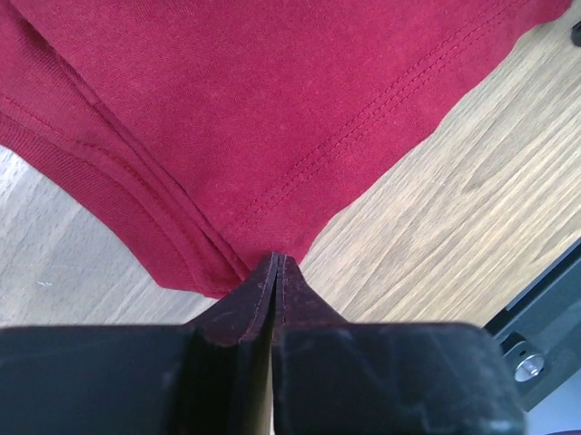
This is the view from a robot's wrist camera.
> Give the distance from the end effector fingertips to the red cloth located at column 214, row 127. In inches, please. Tell me briefly.
Something like 2.3 in.
